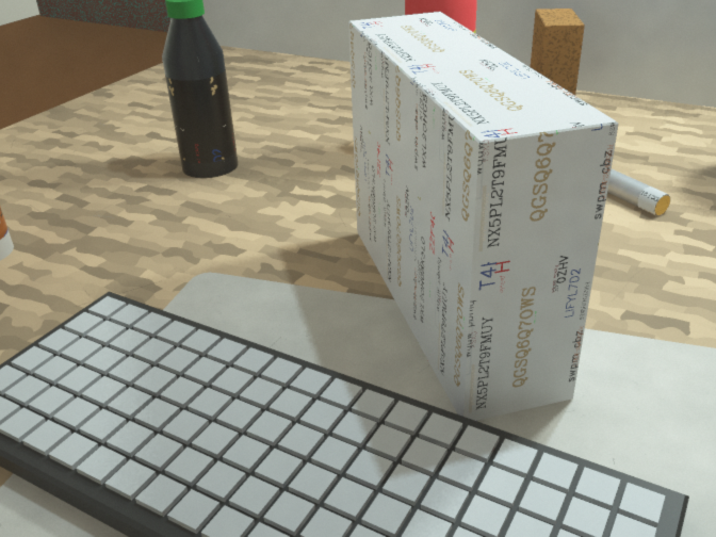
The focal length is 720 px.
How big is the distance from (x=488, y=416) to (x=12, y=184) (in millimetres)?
492

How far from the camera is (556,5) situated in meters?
0.78

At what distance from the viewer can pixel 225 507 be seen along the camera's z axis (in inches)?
12.51

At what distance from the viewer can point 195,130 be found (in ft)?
2.05

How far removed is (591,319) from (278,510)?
24.0cm

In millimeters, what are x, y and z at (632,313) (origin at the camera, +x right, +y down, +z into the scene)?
(174, 29, 456)

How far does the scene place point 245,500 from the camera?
321 millimetres

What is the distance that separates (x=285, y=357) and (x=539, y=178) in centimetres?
17.8

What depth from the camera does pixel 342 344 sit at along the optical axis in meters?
0.44

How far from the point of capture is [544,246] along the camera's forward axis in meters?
0.33

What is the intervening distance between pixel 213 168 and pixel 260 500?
1.272 ft

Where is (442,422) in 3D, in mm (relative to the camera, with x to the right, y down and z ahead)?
(42, 76, 357)

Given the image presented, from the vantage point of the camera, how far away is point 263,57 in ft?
3.17

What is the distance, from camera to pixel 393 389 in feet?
1.32

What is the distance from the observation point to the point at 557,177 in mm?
313

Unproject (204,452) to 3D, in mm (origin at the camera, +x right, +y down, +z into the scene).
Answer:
(-75, 89, 350)
